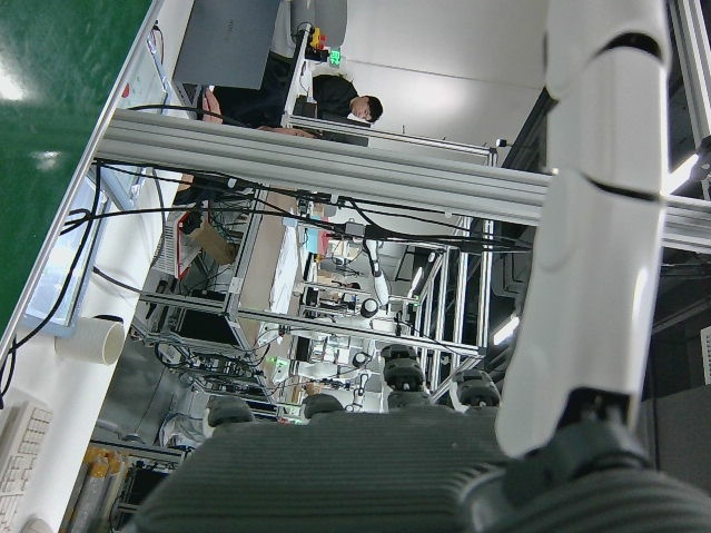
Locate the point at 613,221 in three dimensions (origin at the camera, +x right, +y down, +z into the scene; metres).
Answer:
(0.043, -0.007, 0.085)

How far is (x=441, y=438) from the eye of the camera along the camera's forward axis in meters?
0.105

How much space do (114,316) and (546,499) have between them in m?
1.093

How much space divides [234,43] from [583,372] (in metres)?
1.385

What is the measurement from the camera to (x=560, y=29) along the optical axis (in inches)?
4.79

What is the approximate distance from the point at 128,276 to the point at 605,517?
1.241 metres

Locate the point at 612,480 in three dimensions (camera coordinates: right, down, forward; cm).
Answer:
(3.7, 3.1, 7.3)

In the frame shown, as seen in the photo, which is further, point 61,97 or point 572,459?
point 61,97

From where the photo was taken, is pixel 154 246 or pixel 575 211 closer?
pixel 575 211

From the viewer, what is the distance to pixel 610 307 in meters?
0.083

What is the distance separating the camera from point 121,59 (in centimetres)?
50.3

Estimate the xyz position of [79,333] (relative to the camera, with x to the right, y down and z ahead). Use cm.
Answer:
(-50.4, 12.2, 94.2)

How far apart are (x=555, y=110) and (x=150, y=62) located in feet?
3.347

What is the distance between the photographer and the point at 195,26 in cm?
132.1

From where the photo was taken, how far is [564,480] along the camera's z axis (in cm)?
7.8

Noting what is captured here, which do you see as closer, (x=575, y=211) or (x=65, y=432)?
(x=575, y=211)

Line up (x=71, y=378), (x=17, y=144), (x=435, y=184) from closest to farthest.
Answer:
(x=17, y=144), (x=435, y=184), (x=71, y=378)

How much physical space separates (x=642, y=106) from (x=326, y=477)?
0.090 metres

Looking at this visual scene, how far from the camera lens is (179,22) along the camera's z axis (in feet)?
4.178

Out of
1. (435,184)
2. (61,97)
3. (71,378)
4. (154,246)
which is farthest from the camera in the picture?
(154,246)

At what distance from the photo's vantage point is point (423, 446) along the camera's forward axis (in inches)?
4.02

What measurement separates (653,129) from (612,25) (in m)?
0.033

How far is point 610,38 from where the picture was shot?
0.109 meters
